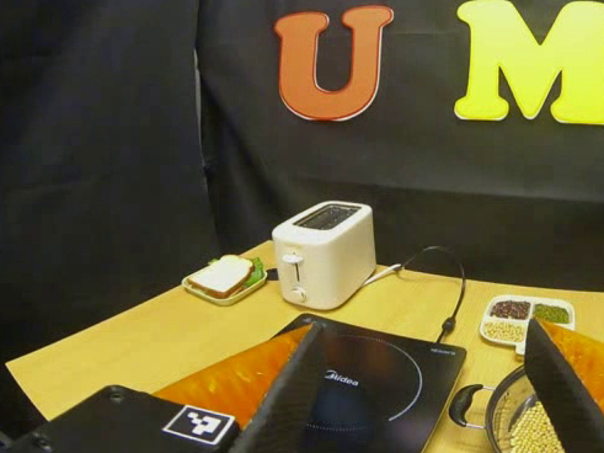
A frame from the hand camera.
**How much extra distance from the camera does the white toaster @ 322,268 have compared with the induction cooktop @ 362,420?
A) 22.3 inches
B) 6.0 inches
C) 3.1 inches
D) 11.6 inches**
D

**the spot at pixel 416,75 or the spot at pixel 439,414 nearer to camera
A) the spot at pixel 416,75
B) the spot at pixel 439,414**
B

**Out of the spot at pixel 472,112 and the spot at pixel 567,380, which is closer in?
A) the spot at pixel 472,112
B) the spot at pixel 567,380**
B

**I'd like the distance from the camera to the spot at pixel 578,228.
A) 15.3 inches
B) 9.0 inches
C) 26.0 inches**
C

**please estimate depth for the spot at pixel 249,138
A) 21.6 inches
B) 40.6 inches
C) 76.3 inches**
B

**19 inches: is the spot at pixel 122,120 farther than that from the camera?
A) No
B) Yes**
B

